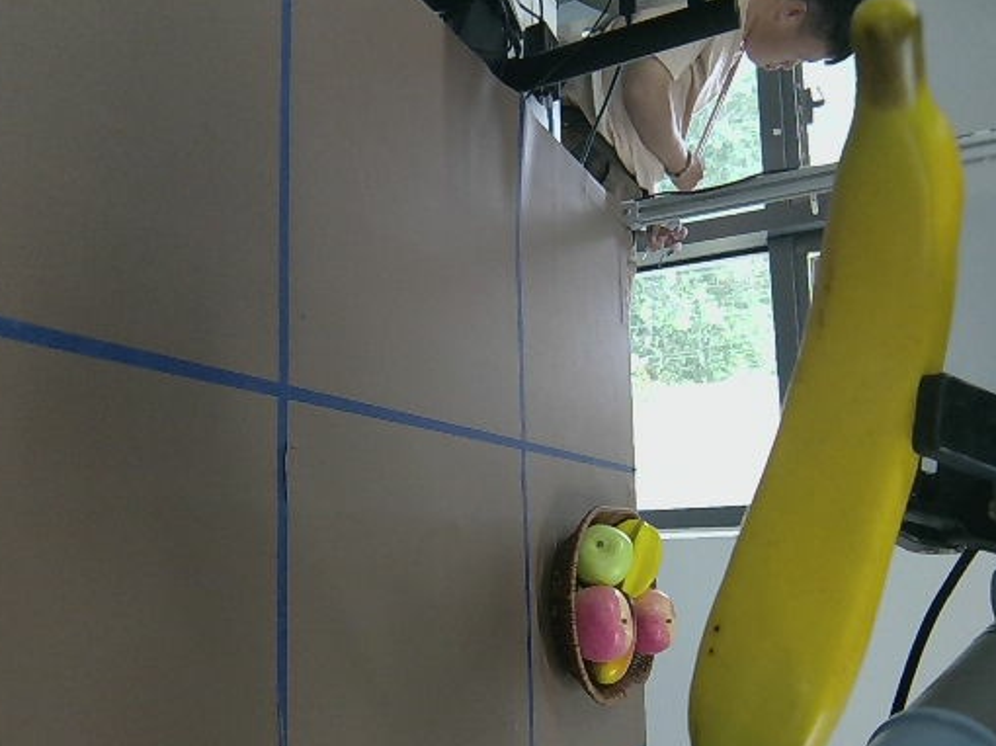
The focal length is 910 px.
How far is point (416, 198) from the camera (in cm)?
81.1
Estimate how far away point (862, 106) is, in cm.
20.1
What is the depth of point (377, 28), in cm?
76.8
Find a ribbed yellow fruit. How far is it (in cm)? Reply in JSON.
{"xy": [789, 623], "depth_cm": 19.8}
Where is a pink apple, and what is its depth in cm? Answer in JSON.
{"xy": [655, 610], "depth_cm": 111.5}
